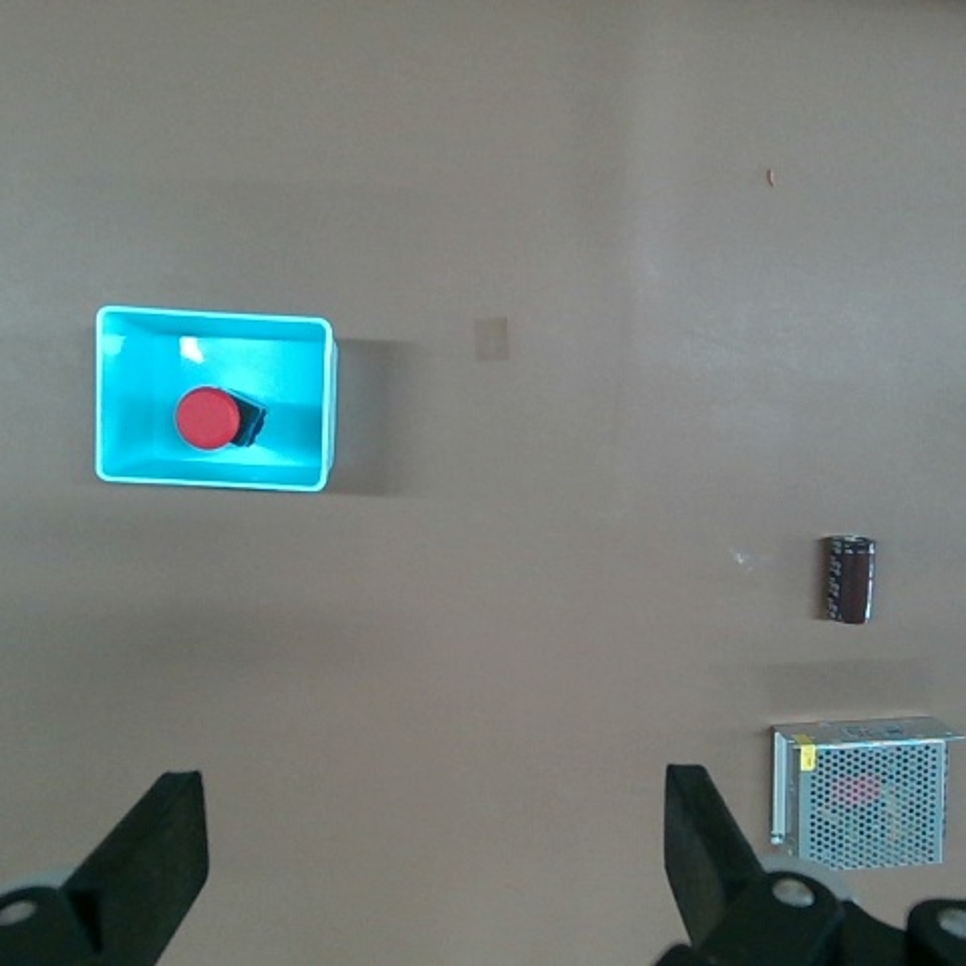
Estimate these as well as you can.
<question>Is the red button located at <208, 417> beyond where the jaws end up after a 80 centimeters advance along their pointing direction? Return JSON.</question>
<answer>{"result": false}</answer>
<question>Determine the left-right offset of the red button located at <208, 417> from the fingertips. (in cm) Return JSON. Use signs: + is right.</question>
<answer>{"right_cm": -16.2}</answer>
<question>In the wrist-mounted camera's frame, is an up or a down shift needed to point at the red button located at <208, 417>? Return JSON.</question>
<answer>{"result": "up"}</answer>
